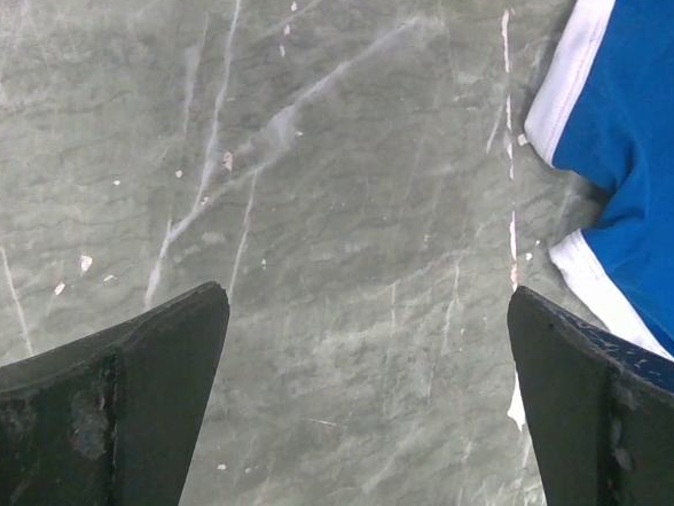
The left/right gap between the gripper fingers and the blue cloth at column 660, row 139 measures 15 cm right.
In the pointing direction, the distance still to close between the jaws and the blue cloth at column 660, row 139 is 12 cm.
